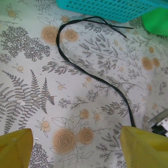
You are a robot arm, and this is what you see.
In this photo, does the surface at (160, 16) lie less than 6 inches from the point the shot was taken from? Reply YES or NO. NO
In this photo, does the surface at (20, 122) lie less than 20 inches from the point the shot was taken from? Reply YES or NO. YES
In this photo, does the surface at (108, 142) lie less than 4.3 inches from the point the shot was taken from? Reply YES or NO. NO
In this photo, does the surface at (12, 10) lie less than 4 inches from the point the shot was taken from? Reply YES or NO. NO
In this photo, does the surface at (143, 96) lie less than 20 inches from the point the shot was taken from? Reply YES or NO. YES
